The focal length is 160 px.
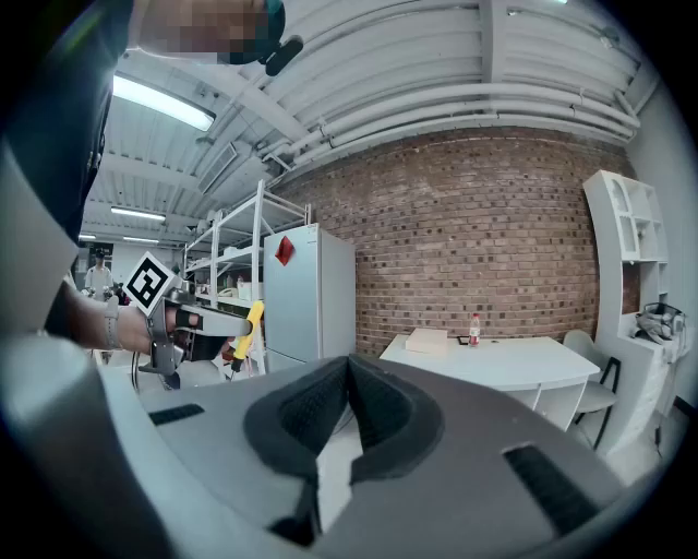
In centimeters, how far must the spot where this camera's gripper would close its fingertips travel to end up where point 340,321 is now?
108.5

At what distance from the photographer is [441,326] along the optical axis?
1.144 metres

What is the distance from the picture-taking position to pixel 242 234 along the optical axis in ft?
6.448

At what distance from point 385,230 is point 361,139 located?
92.0cm

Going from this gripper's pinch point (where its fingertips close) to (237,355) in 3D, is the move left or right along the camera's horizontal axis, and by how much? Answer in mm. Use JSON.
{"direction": "left", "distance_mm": 174}

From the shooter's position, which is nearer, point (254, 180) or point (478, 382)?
point (478, 382)

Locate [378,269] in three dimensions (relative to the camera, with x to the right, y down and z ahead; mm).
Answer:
(253, -76, 1388)

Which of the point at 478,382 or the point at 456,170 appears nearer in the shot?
the point at 478,382

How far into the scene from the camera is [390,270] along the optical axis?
133.9 centimetres

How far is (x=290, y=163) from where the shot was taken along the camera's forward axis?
1675mm

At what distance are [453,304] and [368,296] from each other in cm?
69.7

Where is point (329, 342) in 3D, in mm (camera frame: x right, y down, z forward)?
(-126, 415, 1012)

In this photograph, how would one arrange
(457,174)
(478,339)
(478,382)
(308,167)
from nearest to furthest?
1. (478,382)
2. (478,339)
3. (457,174)
4. (308,167)

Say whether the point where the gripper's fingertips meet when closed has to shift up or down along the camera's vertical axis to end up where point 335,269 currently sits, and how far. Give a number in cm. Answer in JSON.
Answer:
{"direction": "up", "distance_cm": 11.3}

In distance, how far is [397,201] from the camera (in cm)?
130.9

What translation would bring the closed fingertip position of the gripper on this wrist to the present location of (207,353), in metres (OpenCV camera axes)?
(-0.222, 0.069, 0.096)

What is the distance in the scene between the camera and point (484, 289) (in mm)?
1002

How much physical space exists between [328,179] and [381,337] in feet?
5.607

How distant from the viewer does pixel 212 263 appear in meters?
1.570

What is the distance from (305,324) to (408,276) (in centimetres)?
85.5

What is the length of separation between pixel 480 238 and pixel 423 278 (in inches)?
21.12

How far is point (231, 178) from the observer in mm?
1738

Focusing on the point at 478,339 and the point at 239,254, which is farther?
the point at 239,254

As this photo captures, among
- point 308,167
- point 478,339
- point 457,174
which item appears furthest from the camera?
point 308,167

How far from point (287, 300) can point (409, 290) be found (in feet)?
3.010

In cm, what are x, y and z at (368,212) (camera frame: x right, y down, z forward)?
(17.0, -60.2, 143.6)

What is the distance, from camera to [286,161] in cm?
165.5
